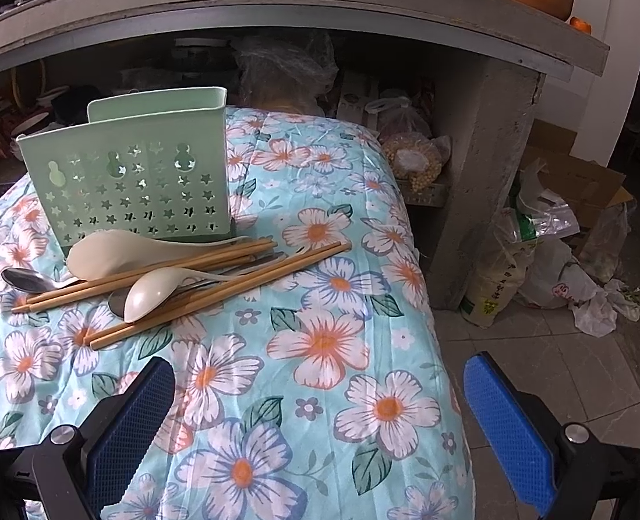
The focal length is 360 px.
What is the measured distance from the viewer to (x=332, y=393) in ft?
0.758

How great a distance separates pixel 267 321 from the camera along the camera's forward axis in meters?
0.271

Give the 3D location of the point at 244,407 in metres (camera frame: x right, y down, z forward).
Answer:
(-0.049, 0.096, 0.216)

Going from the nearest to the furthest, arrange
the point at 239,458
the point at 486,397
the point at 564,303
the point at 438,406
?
the point at 486,397 < the point at 239,458 < the point at 438,406 < the point at 564,303

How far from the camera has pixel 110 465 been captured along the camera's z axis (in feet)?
0.207

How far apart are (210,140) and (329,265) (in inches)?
5.76

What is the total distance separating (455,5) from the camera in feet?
1.365

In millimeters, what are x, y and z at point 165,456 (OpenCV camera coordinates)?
(-94, 120, 181)

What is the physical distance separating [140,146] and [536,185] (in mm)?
827

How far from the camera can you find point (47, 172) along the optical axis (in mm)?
235

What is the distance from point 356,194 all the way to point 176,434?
0.992 ft

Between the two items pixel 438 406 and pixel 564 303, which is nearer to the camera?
pixel 438 406

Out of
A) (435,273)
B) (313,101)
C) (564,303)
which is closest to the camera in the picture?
(313,101)

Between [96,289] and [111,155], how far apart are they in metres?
0.115

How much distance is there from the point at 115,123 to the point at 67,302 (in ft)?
0.521

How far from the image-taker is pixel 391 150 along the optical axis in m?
0.702

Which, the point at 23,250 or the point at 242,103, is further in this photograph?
the point at 242,103

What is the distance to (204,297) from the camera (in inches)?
10.80

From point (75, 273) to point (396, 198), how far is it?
35.9 cm

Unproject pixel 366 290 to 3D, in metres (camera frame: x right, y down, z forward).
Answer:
(0.038, 0.025, 0.292)

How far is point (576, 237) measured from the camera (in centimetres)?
102.2

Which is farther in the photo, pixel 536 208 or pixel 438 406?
pixel 536 208

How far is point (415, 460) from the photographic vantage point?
0.195 meters
